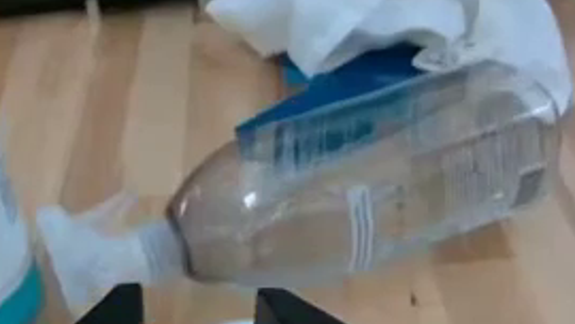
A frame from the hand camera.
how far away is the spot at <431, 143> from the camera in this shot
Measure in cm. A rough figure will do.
35 cm
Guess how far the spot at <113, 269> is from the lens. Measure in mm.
315 mm
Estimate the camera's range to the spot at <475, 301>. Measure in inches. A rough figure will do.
14 in
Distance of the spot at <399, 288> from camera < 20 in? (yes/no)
Yes
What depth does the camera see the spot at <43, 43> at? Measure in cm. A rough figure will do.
62 cm
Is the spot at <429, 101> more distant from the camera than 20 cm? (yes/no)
Yes
